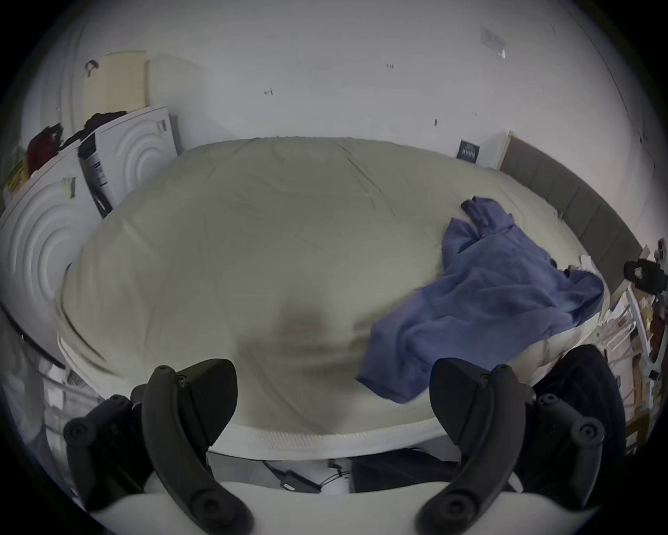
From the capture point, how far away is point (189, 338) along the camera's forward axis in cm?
17.8

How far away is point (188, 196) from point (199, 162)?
33.4 cm

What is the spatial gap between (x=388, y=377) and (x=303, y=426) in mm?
96

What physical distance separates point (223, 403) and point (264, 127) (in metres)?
1.237

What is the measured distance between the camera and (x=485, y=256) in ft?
0.902

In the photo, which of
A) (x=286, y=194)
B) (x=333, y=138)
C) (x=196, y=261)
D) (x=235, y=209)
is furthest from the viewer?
(x=333, y=138)

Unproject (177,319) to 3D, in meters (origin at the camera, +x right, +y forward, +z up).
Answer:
(-0.195, 0.190, -0.064)

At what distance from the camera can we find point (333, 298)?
0.230m

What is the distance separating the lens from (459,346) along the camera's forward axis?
0.183 m

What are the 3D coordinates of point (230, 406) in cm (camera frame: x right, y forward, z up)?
(-5.1, 7.3, -6.8)

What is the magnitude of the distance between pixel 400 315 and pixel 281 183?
38.9 centimetres

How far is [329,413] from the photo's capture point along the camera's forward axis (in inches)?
6.32

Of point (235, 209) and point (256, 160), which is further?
point (256, 160)

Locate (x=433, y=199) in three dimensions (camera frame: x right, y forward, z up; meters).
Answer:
(0.246, 0.432, 0.171)

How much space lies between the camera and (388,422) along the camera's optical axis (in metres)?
0.162

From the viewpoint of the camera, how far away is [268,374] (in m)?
0.168

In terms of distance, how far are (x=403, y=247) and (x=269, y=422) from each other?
0.295 metres

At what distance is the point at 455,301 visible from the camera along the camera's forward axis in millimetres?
222

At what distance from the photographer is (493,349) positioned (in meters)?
0.179

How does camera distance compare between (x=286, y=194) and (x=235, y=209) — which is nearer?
(x=235, y=209)

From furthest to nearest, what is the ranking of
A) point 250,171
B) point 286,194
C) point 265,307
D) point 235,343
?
point 250,171, point 286,194, point 265,307, point 235,343

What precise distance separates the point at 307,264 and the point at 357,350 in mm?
129

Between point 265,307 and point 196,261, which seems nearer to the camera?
point 265,307
